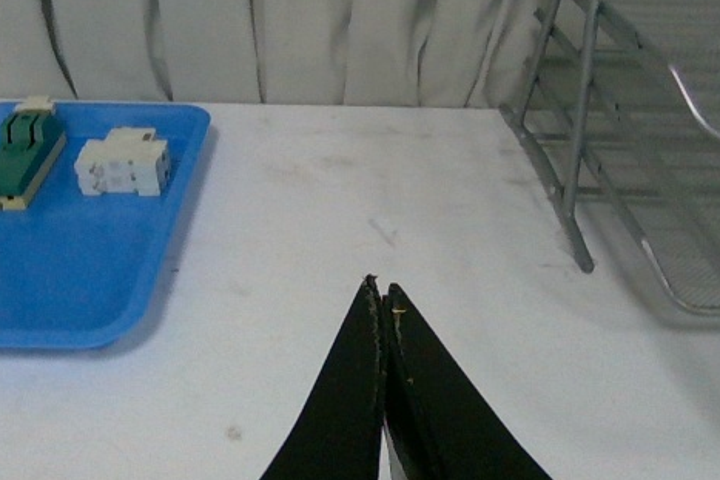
Would the green-and-beige switch be on the left or right hand side of a person facing the camera head-on? Answer: right
Does moving the green-and-beige switch to the image centre require decreasing its x-coordinate? Answer: no
